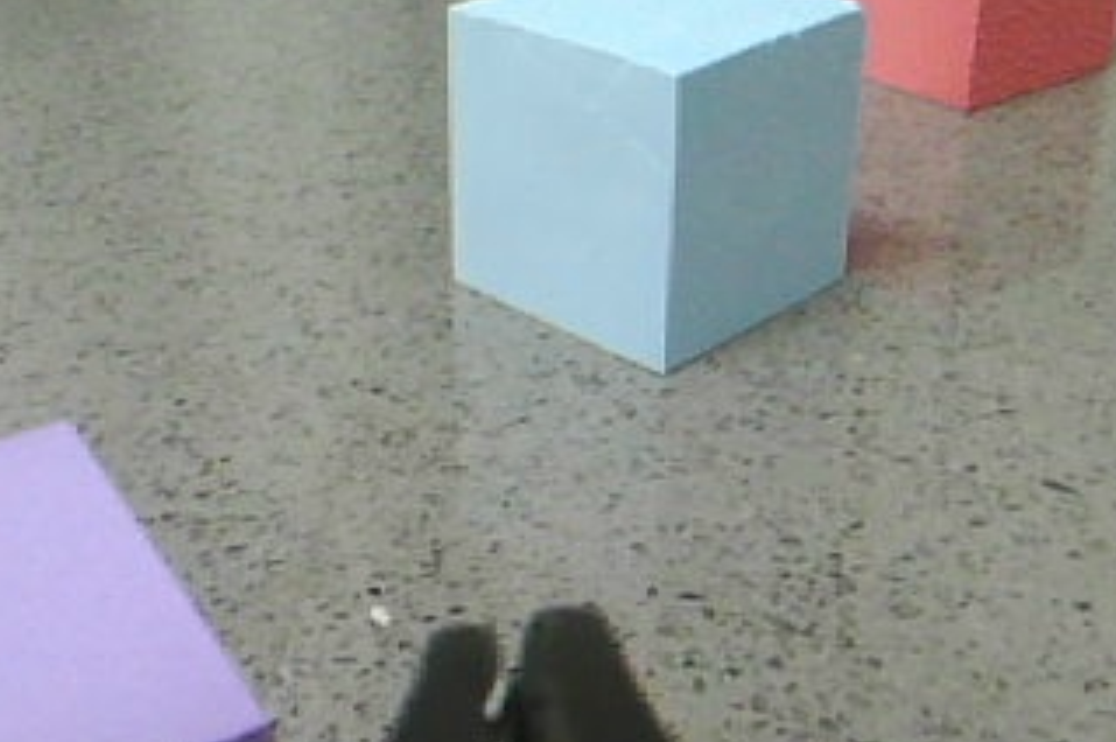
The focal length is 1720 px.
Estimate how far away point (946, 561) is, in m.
0.274
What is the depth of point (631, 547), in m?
0.278
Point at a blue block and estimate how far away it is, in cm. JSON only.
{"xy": [652, 110], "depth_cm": 31.4}
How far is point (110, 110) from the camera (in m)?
0.460
